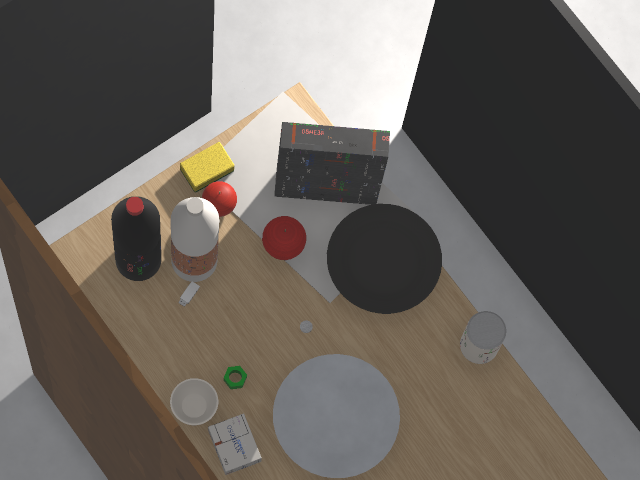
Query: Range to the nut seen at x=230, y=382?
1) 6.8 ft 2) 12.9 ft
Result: 2
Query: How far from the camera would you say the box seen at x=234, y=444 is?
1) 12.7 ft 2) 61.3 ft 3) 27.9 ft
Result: 1
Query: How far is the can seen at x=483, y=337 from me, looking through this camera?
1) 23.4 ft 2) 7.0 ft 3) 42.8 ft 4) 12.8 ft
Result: 4
